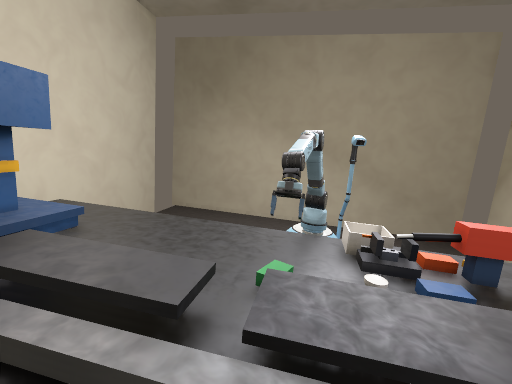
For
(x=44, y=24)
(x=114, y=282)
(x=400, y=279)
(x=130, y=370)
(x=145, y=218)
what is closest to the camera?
(x=130, y=370)

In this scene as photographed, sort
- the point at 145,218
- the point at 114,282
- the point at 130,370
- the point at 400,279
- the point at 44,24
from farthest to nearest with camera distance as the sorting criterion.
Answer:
the point at 44,24 → the point at 145,218 → the point at 400,279 → the point at 114,282 → the point at 130,370

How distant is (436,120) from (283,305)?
478.5 centimetres

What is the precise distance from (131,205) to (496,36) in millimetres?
6151

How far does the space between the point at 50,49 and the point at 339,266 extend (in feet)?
11.156

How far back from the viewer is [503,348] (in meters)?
0.493

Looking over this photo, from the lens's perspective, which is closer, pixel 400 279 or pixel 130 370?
pixel 130 370

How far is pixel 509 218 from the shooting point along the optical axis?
124.03 inches

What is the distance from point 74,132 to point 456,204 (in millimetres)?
5695

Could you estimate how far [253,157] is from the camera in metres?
4.885

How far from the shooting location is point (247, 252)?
3.766ft

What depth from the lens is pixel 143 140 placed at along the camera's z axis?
4166mm

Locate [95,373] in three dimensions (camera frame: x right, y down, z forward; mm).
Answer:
(-280, 316, 442)

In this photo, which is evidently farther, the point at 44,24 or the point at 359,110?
the point at 359,110

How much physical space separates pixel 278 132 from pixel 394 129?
1.969 metres

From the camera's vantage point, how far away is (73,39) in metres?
2.826

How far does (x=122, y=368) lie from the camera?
43.2 centimetres

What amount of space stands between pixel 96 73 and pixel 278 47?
9.645 feet

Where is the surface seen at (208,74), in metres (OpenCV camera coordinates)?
(-0.907, -2.243, 4.838)

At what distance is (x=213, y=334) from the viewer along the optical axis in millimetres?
634

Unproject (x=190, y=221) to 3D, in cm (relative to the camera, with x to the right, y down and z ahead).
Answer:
(-39.8, 17.9, 153.9)

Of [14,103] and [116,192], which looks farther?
[116,192]

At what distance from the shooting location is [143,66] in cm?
397.2
